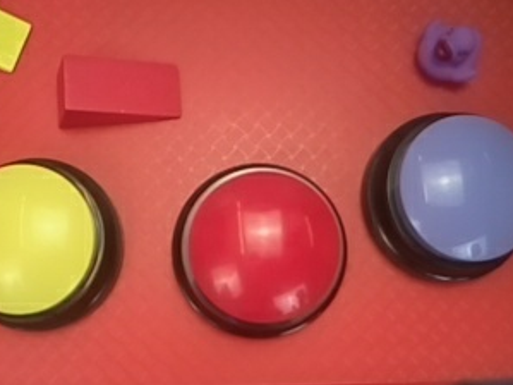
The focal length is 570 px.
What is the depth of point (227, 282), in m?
0.264
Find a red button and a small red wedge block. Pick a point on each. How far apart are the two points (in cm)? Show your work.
Red button: pixel (259, 248), depth ≈ 26.3 cm
Small red wedge block: pixel (115, 90), depth ≈ 28.0 cm
Offset across the image ≈ 10.6 cm
Depth offset = 28.0 - 26.3 = 1.7 cm
Straight-line distance = √(offset across the image² + depth offset²) = √(10.6² + 1.7²) = 10.7 cm
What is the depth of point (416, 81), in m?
0.301
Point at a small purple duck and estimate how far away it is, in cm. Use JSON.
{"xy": [448, 50], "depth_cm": 28.9}
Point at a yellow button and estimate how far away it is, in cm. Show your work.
Location: (26, 241)
Edges: (23, 164), (23, 315)
Size in pixels = 315 - 164 = 151 px
Actual size ≈ 7.0 cm
Depth = focal length · actual size / size in pixels = 570 · 7.0 / 151 = 26.4 cm
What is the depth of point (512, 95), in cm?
30.2
